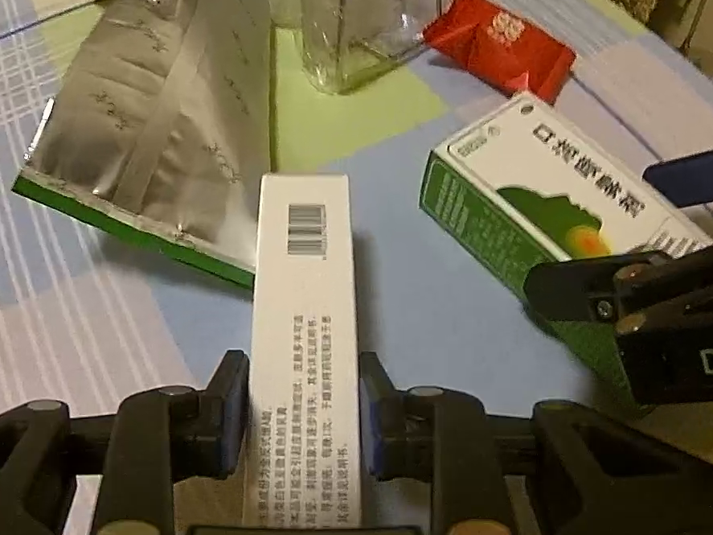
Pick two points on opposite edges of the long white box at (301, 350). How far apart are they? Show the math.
Physical span ≈ 2.5 cm
Edges: (251, 348), (358, 353)
Span in the image = sqrt((358 - 251)^2 + (353 - 348)^2) = 107 px
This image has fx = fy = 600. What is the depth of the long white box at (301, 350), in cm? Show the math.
Depth = focal length * physical span / span in the image = 600 * 2.5 / 107 = 14.0 cm
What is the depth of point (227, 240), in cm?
19.0
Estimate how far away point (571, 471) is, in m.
0.071
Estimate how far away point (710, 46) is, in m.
0.542
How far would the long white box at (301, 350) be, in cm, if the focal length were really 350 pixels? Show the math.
Depth = focal length * physical span / span in the image = 350 * 2.5 / 107 = 8.2 cm
